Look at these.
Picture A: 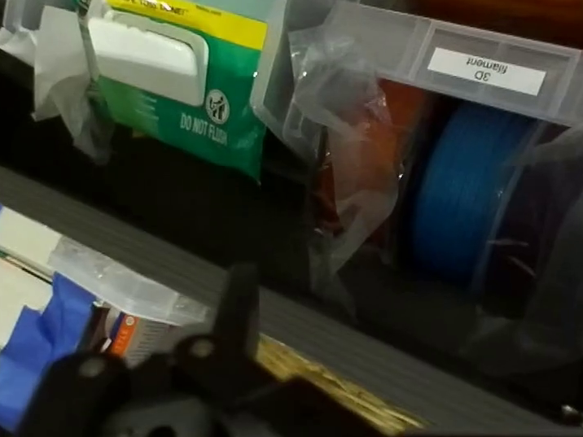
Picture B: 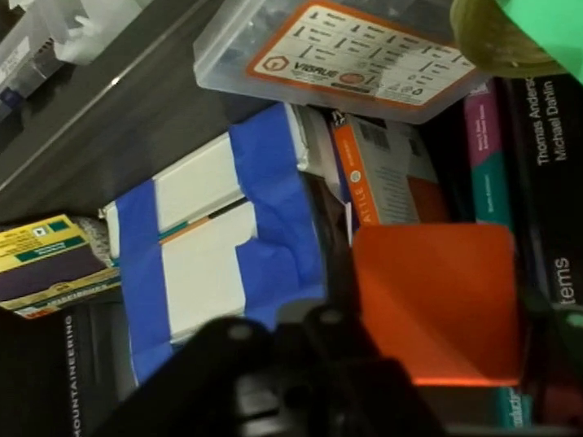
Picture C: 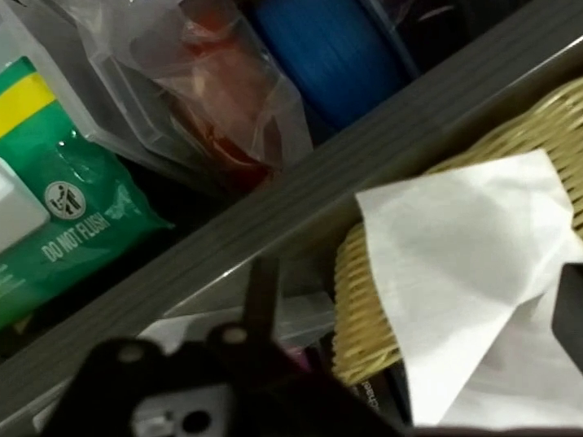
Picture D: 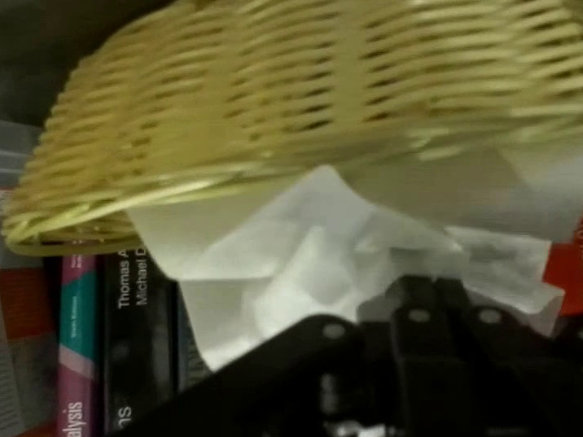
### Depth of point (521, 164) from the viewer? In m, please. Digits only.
0.143

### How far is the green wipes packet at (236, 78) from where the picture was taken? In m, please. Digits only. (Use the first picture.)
0.498

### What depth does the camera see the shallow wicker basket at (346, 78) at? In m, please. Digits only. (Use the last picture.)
0.139

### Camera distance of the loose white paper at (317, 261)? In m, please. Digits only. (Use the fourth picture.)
0.157

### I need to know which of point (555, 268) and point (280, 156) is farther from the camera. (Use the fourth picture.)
point (555, 268)

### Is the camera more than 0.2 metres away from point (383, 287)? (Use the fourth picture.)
No.

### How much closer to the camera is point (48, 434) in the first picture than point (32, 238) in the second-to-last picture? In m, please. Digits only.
0.338

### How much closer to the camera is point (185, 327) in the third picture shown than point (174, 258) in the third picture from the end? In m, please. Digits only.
0.158

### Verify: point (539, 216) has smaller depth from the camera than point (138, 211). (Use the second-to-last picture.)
Yes.

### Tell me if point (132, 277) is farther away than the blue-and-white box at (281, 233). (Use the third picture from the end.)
Yes.

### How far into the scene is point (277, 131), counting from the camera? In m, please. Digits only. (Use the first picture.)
0.490

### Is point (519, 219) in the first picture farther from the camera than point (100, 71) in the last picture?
Yes.

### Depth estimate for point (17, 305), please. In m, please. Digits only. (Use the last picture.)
0.393

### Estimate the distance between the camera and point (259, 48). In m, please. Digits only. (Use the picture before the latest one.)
0.400

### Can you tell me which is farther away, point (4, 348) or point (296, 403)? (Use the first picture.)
point (4, 348)

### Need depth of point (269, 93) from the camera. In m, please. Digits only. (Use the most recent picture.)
0.142

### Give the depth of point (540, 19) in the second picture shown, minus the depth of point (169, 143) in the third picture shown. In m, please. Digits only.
-0.218

